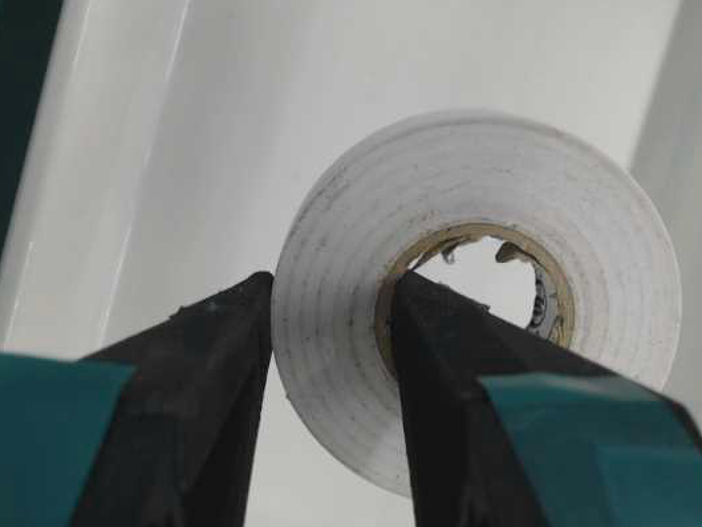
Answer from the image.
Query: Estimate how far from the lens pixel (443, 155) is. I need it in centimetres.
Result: Roughly 14.1 centimetres.
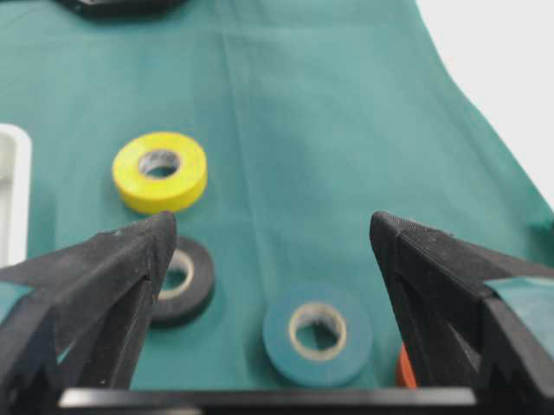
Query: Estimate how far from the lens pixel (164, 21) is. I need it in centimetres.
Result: Roughly 62.8 centimetres.
